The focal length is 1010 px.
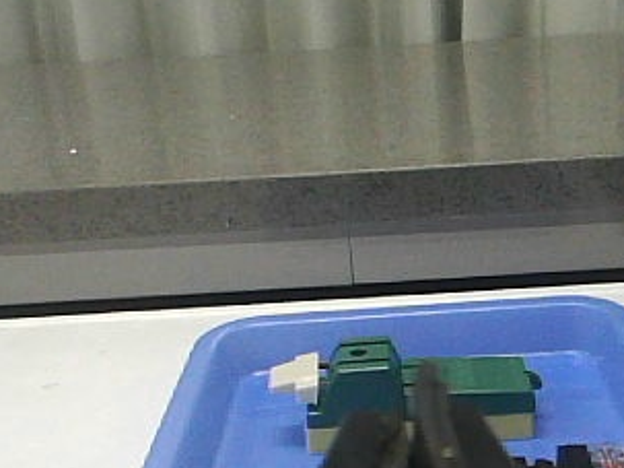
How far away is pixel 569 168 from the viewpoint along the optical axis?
69.2 centimetres

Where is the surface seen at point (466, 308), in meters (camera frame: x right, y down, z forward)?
(0.095, 0.046, 0.618)

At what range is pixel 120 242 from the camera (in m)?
0.736

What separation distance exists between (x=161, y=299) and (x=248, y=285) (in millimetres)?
65

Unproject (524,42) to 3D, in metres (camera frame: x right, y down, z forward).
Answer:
(0.252, -0.228, 1.186)

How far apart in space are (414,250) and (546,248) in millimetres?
96

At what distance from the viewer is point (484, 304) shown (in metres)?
0.618

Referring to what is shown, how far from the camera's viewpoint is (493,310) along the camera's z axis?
613 millimetres

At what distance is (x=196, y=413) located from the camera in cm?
54.2

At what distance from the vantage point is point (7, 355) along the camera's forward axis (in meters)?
0.697

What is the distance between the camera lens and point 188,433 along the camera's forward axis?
0.519 meters

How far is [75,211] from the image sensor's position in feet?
2.389

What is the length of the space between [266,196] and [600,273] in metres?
0.249

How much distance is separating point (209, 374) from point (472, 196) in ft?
0.777

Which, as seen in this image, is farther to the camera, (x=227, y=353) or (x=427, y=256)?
(x=427, y=256)

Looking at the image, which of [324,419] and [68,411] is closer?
[324,419]

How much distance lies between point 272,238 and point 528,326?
0.677 feet

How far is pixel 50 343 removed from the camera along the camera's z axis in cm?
70.9

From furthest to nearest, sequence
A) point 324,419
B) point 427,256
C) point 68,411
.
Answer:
point 427,256
point 68,411
point 324,419

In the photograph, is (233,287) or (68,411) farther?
(233,287)

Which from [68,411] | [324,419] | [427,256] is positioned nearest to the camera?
[324,419]

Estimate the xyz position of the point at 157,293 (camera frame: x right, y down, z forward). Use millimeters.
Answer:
(-112, 44, 751)

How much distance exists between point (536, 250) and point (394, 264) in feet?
0.341
